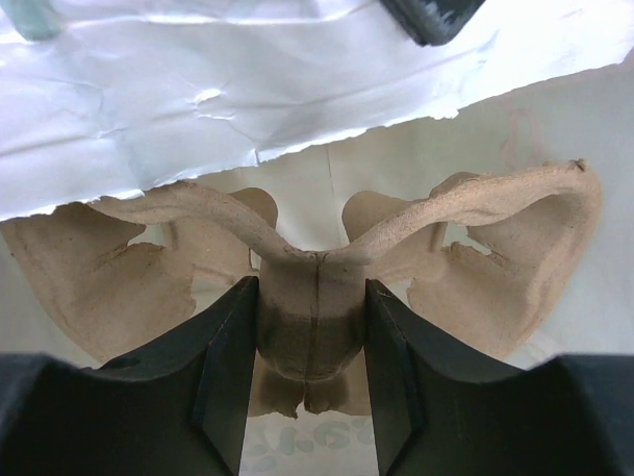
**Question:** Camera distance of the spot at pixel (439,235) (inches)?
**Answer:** Roughly 6.2 inches.

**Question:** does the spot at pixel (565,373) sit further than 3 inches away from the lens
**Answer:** Nope

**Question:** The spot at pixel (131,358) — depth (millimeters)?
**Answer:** I'd say 74 millimeters.

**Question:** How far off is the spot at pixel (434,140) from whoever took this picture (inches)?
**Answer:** About 12.1 inches from the camera.

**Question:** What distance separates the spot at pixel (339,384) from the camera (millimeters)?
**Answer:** Somewhere near 141 millimeters.

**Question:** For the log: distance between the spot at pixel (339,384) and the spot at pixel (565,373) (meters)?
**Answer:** ~0.115 meters

